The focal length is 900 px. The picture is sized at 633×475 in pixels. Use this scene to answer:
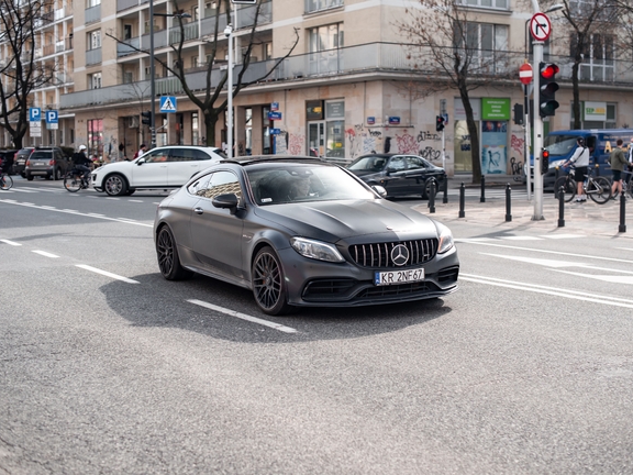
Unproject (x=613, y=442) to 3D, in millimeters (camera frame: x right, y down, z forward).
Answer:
(1469, 1013, 4422)

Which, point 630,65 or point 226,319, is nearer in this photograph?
point 226,319

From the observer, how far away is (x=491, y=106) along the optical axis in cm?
4378

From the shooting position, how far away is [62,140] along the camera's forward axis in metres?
78.8

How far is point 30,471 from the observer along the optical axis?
414 centimetres

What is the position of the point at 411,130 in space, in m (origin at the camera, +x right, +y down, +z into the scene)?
(4.35, -4.90, 41.02)

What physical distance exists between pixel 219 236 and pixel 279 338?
2.16 metres

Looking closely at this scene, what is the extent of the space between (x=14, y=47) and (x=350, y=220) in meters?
58.8

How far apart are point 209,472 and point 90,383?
1891 mm

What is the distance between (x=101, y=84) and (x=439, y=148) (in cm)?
3399

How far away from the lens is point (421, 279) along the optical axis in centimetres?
787

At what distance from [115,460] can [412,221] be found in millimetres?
4451

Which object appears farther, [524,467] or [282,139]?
[282,139]

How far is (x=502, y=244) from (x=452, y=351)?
8.67m

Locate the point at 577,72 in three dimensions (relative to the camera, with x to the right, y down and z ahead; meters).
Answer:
(12.32, -7.81, 42.24)

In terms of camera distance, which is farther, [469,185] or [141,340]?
[469,185]

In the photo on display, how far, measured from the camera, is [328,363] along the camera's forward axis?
6183mm

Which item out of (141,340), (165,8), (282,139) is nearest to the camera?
(141,340)

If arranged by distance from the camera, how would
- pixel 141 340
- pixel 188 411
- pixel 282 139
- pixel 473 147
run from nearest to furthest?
pixel 188 411, pixel 141 340, pixel 473 147, pixel 282 139

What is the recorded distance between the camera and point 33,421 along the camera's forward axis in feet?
16.1

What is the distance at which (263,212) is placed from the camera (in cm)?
835

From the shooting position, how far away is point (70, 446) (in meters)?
4.47

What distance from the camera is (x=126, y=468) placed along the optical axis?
13.6ft
